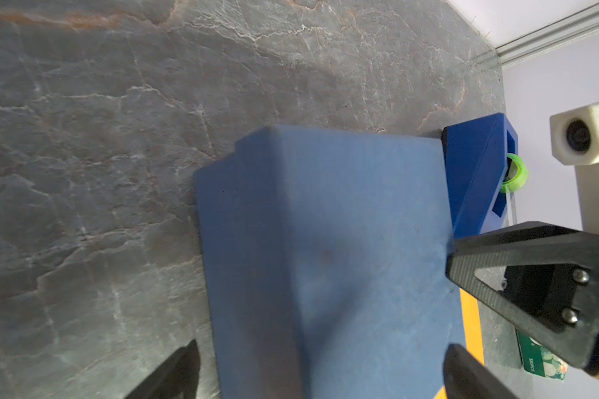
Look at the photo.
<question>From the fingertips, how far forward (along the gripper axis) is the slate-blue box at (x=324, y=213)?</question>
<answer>About 3 centimetres.</answer>
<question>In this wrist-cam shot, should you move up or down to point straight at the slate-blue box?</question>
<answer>Up.</answer>
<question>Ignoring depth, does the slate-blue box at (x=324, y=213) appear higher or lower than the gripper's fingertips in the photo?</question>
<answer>Higher.</answer>
